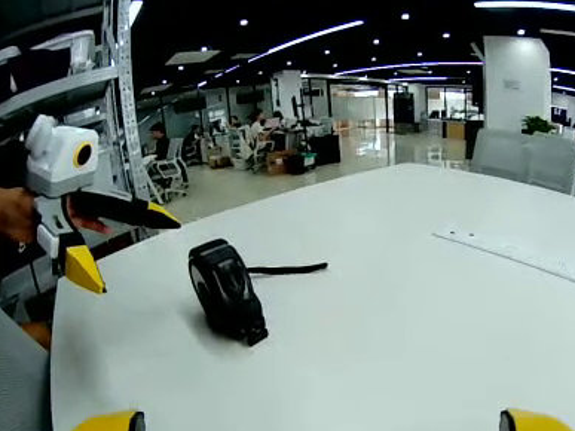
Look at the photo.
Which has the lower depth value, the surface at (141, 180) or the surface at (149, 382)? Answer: surface at (149, 382)
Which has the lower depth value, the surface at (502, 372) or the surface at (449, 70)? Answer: surface at (502, 372)
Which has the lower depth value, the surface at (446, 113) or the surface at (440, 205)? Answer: surface at (440, 205)
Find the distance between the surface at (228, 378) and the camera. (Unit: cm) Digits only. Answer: 24.2
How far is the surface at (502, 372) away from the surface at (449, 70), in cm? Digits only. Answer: 644.6
